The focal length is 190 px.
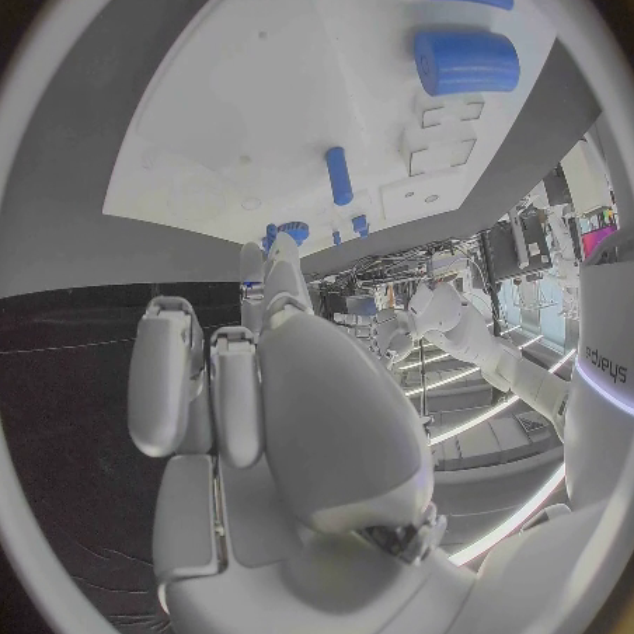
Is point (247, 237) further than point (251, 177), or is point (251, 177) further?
point (247, 237)

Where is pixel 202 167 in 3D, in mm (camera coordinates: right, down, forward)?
(-98, -102, 126)

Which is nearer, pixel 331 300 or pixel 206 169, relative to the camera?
pixel 206 169

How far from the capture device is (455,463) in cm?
227.5

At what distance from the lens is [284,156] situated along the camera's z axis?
0.143 metres

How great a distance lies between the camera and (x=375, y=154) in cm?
15.5

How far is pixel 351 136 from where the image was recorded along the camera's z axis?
13.2cm

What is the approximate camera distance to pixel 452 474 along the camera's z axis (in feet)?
7.028

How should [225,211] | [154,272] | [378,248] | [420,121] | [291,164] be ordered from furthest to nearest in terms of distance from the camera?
[378,248], [154,272], [225,211], [291,164], [420,121]

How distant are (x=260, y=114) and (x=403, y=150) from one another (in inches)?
5.23

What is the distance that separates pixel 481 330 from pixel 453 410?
13.701ft

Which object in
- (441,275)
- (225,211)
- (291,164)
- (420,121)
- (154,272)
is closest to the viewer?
(420,121)

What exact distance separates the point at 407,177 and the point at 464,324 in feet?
1.054

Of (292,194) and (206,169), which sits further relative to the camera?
(292,194)

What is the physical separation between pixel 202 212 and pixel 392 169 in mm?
219

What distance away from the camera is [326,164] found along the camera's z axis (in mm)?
163

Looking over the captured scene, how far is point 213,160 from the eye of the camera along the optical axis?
12.3 cm

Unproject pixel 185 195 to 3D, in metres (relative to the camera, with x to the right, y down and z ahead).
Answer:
(-0.131, -0.096, 0.147)

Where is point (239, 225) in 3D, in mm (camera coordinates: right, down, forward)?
(-107, -101, 236)

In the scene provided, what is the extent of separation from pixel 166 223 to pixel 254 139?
0.143m

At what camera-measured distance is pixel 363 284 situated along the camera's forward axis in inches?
32.28

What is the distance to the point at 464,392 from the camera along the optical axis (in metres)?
3.342

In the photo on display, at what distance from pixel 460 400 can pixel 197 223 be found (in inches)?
187.55
